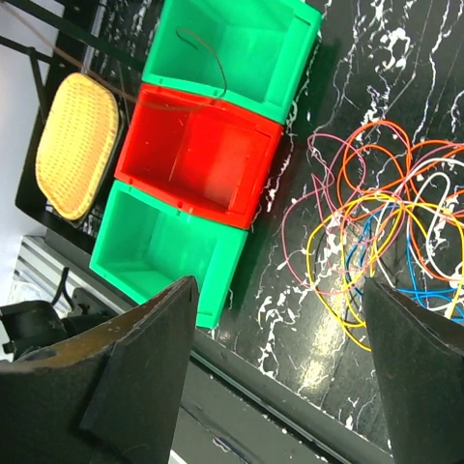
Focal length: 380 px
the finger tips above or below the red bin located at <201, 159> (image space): below
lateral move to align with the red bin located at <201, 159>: 10.5 cm left
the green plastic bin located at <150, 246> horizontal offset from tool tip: 18.6 cm left
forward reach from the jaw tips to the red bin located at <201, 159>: 31.6 cm
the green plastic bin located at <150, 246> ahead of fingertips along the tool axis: 25.2 cm
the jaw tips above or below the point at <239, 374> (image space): above
